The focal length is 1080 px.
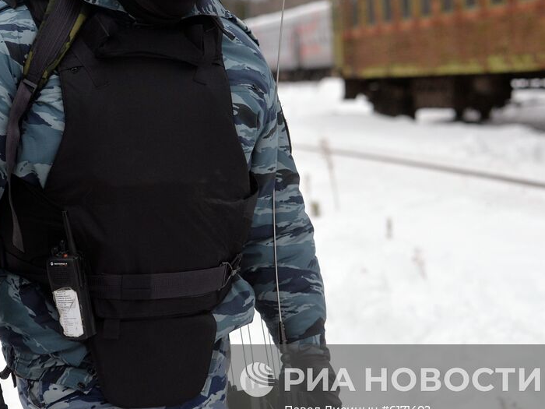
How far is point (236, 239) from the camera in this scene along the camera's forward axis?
254cm

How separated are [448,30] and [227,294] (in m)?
18.0

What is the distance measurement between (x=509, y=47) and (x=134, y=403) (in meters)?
16.2

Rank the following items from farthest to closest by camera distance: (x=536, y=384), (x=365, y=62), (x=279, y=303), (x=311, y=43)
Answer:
(x=311, y=43) → (x=365, y=62) → (x=536, y=384) → (x=279, y=303)

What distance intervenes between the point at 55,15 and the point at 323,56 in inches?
1805

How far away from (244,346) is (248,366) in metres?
0.06

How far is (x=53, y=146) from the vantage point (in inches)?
91.9

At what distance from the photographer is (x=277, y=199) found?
2734 millimetres

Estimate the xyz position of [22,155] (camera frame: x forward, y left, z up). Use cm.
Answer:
(233, 55, 11)

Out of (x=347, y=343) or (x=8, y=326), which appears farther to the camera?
(x=347, y=343)

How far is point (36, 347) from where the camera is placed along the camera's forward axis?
242 centimetres

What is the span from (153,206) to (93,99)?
0.27m

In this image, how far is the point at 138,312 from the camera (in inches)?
92.8

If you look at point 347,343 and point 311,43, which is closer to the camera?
point 347,343

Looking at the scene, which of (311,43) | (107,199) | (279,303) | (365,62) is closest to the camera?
(107,199)

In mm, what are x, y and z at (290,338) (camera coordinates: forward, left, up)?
(2775, -46, -343)

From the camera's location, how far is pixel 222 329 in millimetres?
2507

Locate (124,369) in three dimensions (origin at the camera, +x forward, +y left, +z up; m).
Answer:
(2.35, 0.32, -0.36)

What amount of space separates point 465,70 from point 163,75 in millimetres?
17549

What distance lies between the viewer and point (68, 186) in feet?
7.64

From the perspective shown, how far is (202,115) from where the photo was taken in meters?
2.44

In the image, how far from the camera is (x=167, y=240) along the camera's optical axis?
237cm
